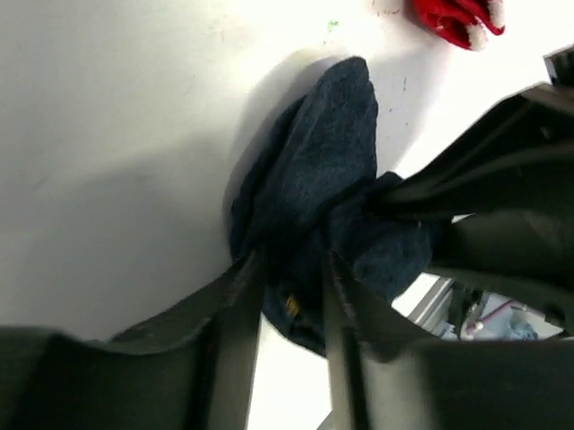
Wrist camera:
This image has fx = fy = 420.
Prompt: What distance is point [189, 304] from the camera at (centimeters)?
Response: 9.5cm.

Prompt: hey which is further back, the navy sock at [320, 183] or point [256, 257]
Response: The navy sock at [320, 183].

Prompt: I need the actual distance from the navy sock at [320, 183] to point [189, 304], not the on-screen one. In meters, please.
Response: 0.078m.

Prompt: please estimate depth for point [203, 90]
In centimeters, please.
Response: 11.8cm.

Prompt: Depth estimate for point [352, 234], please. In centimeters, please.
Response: 16.1cm.

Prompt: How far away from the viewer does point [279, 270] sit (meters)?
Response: 0.152m.

